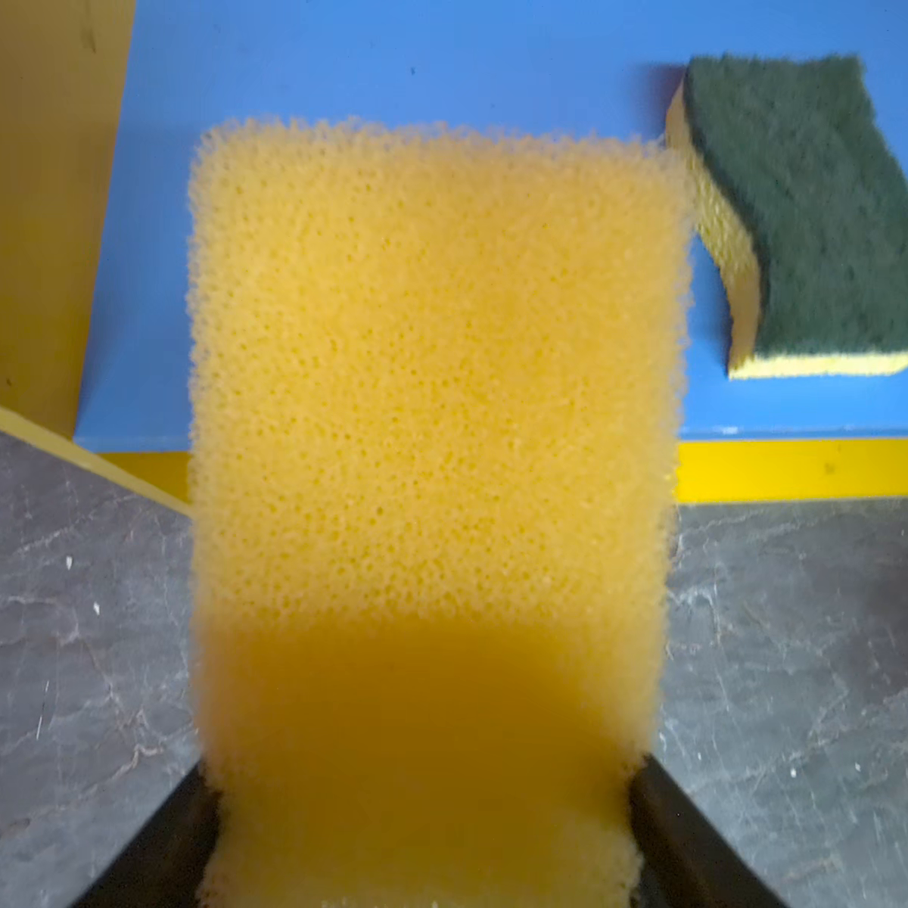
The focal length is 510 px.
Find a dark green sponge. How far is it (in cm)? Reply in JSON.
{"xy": [861, 288], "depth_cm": 16.4}
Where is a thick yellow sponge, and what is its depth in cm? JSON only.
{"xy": [437, 294], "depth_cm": 7.1}
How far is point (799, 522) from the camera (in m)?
0.317
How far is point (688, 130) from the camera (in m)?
0.183
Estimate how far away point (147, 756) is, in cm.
26.0
